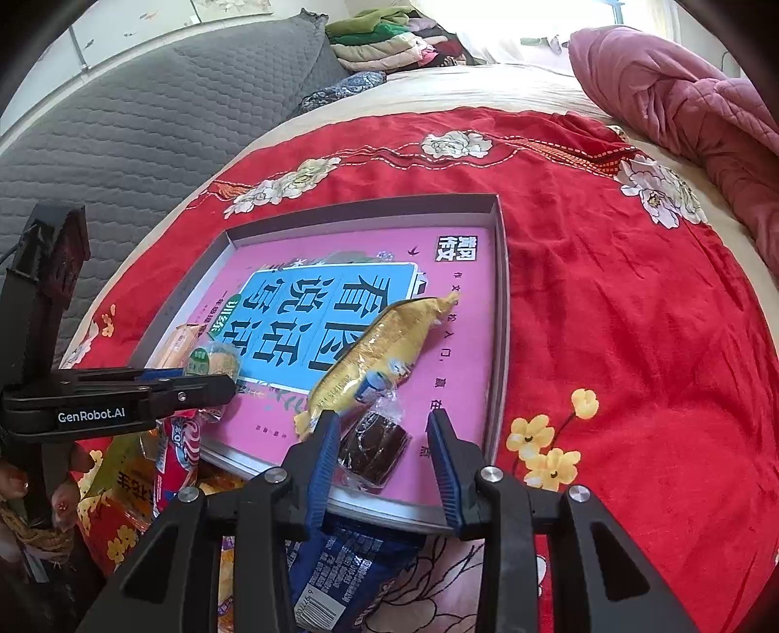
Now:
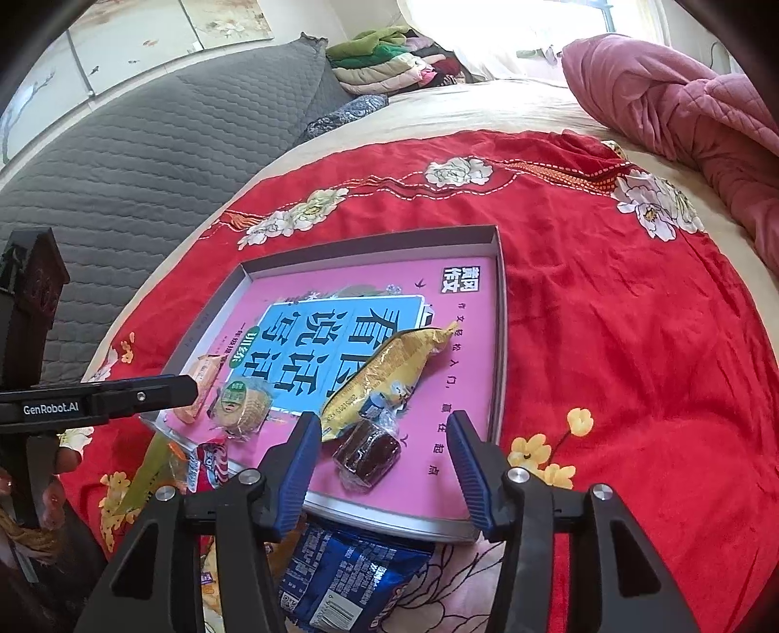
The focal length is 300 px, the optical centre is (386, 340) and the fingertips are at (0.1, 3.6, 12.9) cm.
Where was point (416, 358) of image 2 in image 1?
[415, 331]
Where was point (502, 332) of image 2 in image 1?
[503, 304]
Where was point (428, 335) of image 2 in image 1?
[429, 305]
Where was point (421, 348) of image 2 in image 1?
[421, 319]
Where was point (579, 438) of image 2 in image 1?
[583, 421]
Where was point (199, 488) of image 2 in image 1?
[168, 468]
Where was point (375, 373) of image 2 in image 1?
[370, 350]
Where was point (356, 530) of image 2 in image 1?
[338, 517]
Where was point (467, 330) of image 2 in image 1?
[463, 300]
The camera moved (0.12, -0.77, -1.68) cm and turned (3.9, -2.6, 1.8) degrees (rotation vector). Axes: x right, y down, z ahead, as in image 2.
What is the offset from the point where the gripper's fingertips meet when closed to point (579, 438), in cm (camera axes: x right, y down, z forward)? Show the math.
In image 1: (583, 421)
Lens distortion: significant, but it mostly cancels in the depth
With the camera's turn undone = (583, 421) rotated by (-3.9, 2.6, -1.8) degrees = (610, 440)
Disparity in x = 610 - 579 = 31 px
Pixels from centre = 610 - 386 = 224 px
Depth = (focal length × move right - pixels from centre × move ahead) / disparity = (300 × 0.12 - 224 × (-1.68)) / 31 = (36 - (-376.32)) / 31 = 412.32 / 31 = 13.3 cm
Right of the camera ≈ 10.6 cm
Down from the camera ≈ 5.4 cm
Offset = (right, down, depth) - fingertips = (10.6, 5.4, 13.3) - (0.1, 3.6, 12.9) = (10.5, 1.8, 0.4) cm
Is that point where the fingertips would close? no
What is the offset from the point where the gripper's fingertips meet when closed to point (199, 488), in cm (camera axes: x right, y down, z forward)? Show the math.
In image 1: (168, 468)
Lens distortion: too large to triangulate
Depth ≈ 12.8 cm
Right of the camera ≈ -10.4 cm
Down from the camera ≈ 8.2 cm
Offset = (right, down, depth) - fingertips = (-10.4, 8.2, 12.8) - (0.1, 3.6, 12.9) = (-10.5, 4.6, -0.1) cm
Is that point where the fingertips would close? no
